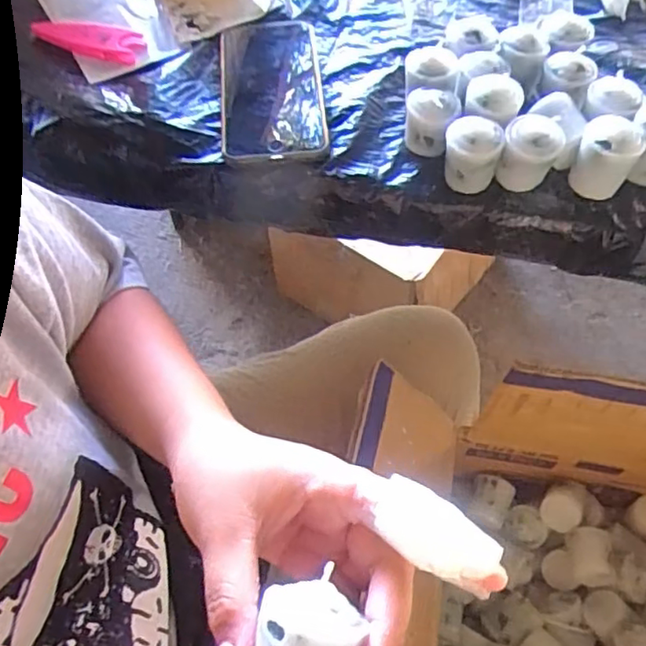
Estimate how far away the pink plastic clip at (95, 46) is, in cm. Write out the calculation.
Edge pixels: (30, 26), (145, 51)
Actual size: about 9.9 cm
Size in pixels = sqrt((145 - 30)^2 + (51 - 26)^2) = 118 px
Focal length: about 610 px
Depth = focal length * actual size / size in pixels = 610 * 9.9 / 118 = 51.2 cm
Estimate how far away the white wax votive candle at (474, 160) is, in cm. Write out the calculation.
Edge pixels: (473, 115), (473, 194)
Actual size: about 5.5 cm
Size in pixels = 194 - 115 = 79 px
Depth = focal length * actual size / size in pixels = 610 * 5.5 / 79 = 42.5 cm
